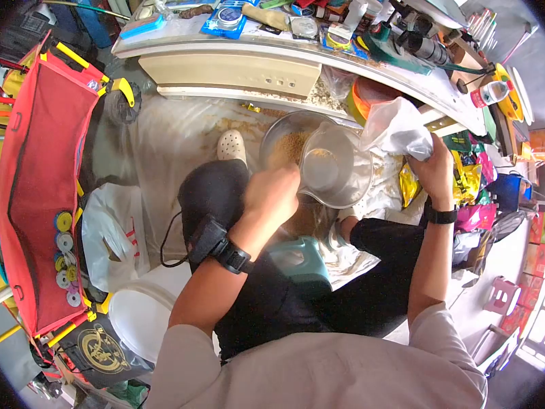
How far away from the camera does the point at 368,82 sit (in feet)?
1.868

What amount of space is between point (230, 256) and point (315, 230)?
0.588 meters

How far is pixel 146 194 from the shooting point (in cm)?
77.0

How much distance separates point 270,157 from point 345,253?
50.1 cm

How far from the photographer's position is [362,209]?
80.3cm

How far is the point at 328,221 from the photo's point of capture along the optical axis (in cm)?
83.0

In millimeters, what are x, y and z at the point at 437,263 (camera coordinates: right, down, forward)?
(296, 107, 276)

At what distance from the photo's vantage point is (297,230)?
817mm

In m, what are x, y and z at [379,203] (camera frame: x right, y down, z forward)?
(0.471, 0.000, 0.833)

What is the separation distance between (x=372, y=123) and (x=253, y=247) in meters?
0.284

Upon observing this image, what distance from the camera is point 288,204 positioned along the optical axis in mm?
332

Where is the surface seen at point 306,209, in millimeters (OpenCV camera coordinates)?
(136, 20, 822)

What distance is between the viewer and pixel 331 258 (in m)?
0.843

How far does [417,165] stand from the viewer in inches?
12.01

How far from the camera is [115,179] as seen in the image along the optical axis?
0.749 meters

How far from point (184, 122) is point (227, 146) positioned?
240 mm
